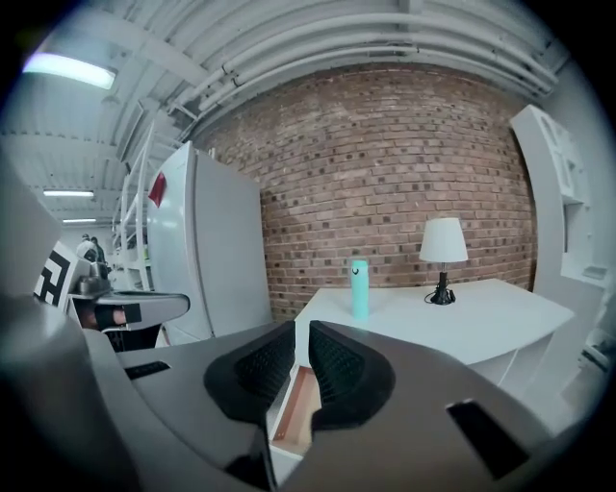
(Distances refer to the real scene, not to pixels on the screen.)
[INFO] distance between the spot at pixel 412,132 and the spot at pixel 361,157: 39.1 centimeters.
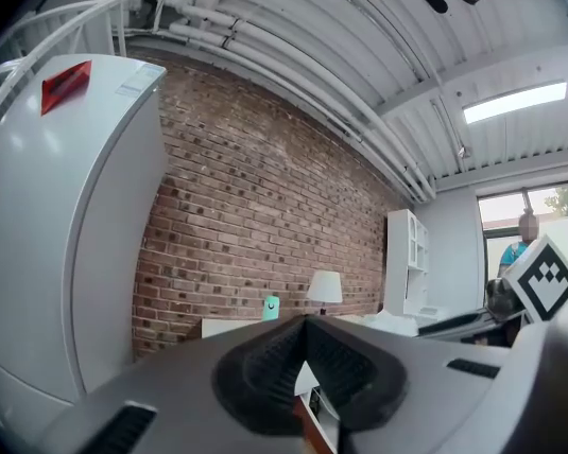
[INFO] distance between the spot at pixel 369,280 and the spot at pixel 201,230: 157.5 centimeters.
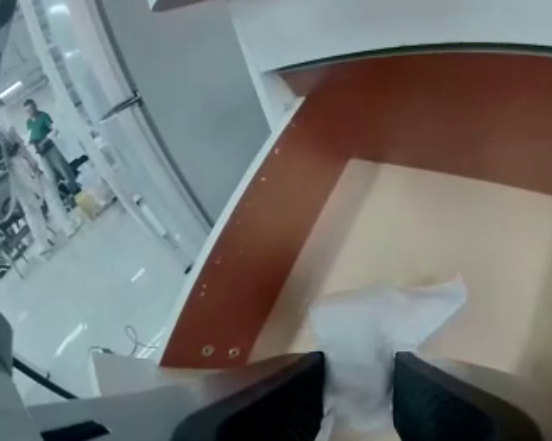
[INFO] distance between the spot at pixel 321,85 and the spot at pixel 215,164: 42.5 centimeters.
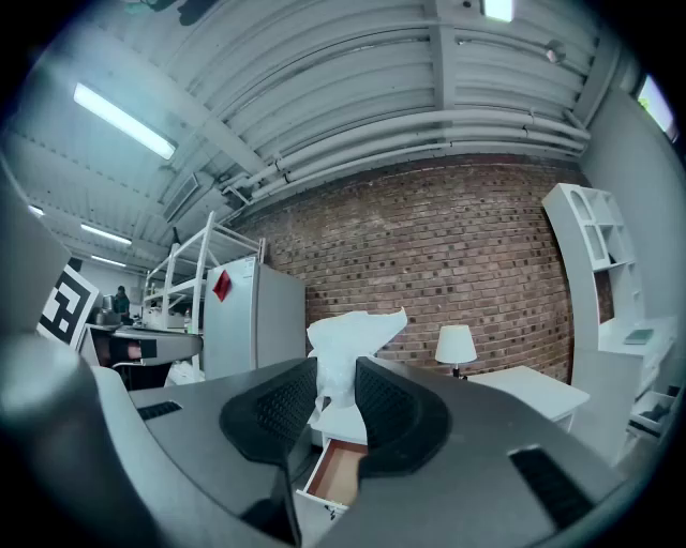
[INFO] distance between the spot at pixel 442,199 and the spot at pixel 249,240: 164.8 centimeters.
